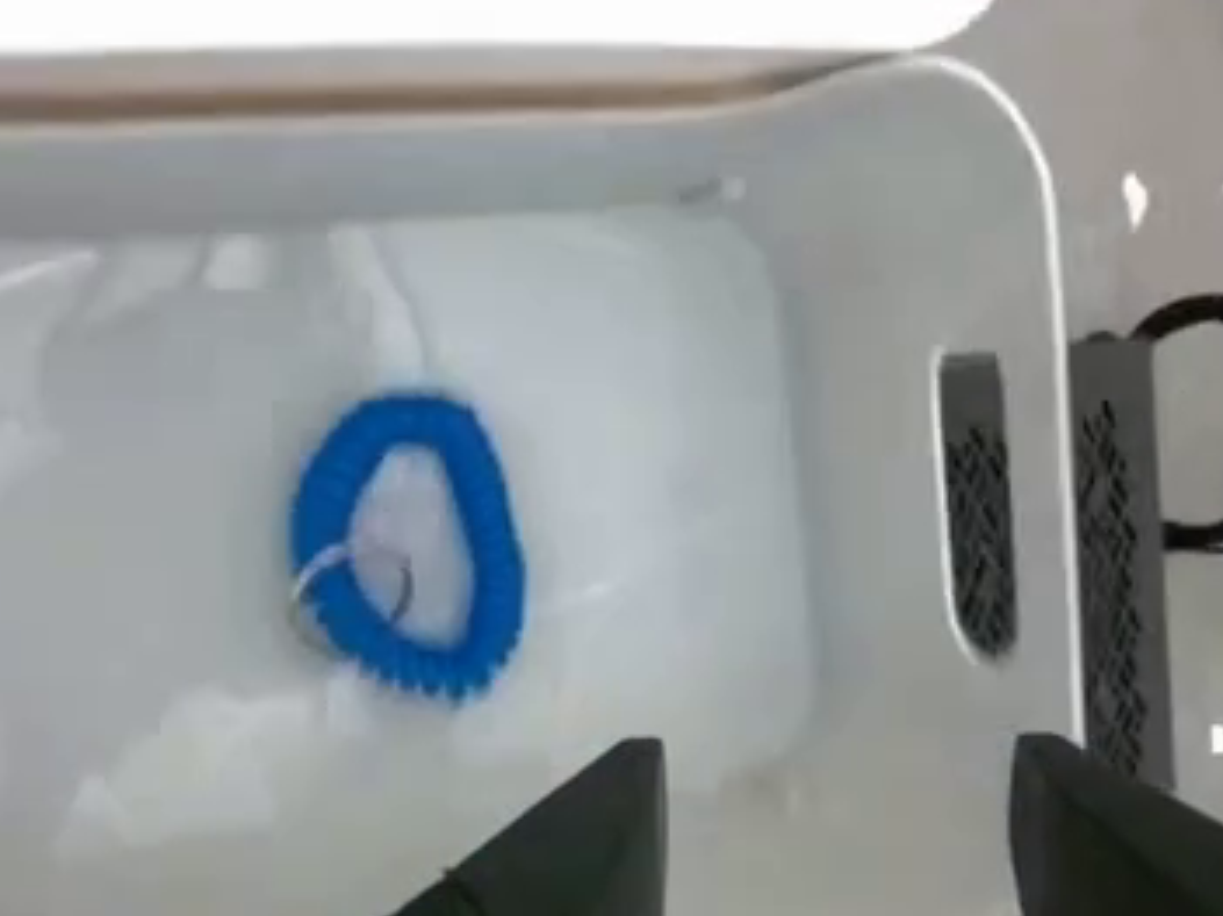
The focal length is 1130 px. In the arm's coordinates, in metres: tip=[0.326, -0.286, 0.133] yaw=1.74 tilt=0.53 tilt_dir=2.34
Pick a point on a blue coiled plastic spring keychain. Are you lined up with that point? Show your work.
Blue coiled plastic spring keychain: at (444, 670)
Where the gripper would land: (511, 646)
Offset right in the image ≈ -0.013 m
Offset up in the image ≈ -0.005 m
Image right, in the arm's axes = (cos(yaw), sin(yaw)) = (cos(1.74), sin(1.74)) = (-0.168, 0.986)
Image up, in the arm's axes = (-sin(yaw), cos(yaw)) = (-0.986, -0.168)
Move = offset right × image right + offset up × image up = -0.013 × (-0.168, 0.986) + (-0.005) × (-0.986, -0.168) = (0.007, -0.012) m
Target = tip + move = (0.326, -0.286) + (0.007, -0.012) = (0.333, -0.298) m
Length of the move = √(0.007² + (-0.012)²) = 0.014 m
Lined up (within 0.02 m)? 0.014 < 0.02, so yes
